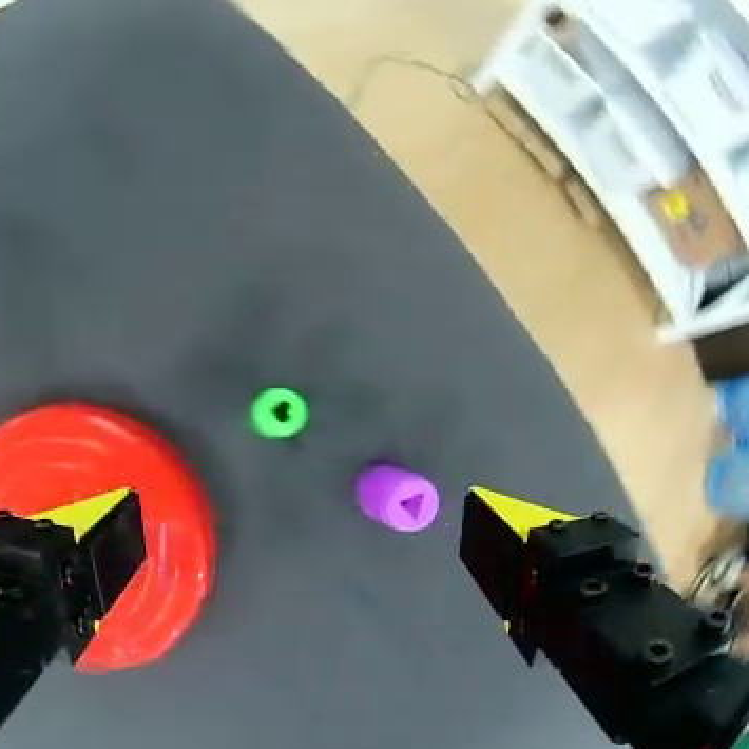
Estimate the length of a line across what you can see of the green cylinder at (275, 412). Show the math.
Real size ≈ 3.0 cm
Edge pixels: (250, 412), (309, 412)
Size in pixels = 309 − 250 = 59 px
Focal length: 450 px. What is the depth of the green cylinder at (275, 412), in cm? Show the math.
Depth = focal length × real size / size in pixels = 450 × 3.0 / 59 = 22.9 cm
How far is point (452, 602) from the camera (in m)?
0.265
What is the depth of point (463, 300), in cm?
31.4
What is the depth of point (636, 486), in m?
1.145
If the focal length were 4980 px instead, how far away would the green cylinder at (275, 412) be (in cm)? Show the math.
Depth = focal length × real size / size in pixels = 4980 × 3.0 / 59 = 253.2 cm
